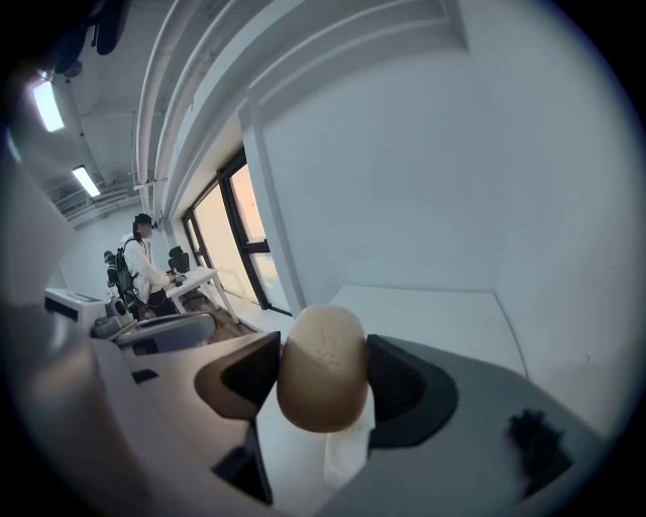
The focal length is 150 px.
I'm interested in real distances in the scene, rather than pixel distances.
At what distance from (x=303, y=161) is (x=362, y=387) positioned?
0.714m

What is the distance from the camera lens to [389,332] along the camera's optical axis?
392mm

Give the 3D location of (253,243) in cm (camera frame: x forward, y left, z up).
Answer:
(145.5, 71.6, 15.7)

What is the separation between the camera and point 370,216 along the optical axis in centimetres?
53.2

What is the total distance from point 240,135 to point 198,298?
3266mm

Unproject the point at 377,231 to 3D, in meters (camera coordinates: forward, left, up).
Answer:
(0.542, -0.193, 0.102)

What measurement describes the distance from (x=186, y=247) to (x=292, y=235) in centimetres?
391.0

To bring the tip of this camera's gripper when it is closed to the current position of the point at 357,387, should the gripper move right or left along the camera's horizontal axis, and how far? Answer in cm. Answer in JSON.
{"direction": "right", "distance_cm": 2.7}

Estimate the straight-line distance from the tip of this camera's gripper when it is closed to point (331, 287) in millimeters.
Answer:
670

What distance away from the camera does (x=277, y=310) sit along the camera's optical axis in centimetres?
186.3

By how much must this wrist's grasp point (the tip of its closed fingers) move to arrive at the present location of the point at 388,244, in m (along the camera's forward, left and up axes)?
(0.431, -0.240, 0.107)

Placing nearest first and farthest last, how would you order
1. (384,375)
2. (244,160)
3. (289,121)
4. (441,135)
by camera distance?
(384,375) < (441,135) < (289,121) < (244,160)

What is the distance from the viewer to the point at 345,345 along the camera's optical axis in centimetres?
9.3

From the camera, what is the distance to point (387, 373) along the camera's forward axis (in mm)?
68

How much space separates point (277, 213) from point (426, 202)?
665mm

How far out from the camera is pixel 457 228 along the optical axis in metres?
0.390

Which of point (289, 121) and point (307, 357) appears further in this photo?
point (289, 121)

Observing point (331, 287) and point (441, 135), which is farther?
point (331, 287)

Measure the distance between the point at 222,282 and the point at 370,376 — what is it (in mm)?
3283

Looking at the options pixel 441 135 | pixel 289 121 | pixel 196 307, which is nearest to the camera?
pixel 441 135

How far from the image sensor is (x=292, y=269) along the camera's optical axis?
861 mm

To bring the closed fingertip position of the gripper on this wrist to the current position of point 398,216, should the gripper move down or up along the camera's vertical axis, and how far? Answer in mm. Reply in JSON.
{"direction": "up", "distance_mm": 199}

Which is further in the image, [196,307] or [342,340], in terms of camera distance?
[196,307]

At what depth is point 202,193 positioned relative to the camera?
1721 mm

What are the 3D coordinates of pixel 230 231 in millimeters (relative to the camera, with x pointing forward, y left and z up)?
(1681, 1152, 339)

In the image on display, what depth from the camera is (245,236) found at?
5.073ft

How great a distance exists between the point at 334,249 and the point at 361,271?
0.151 m
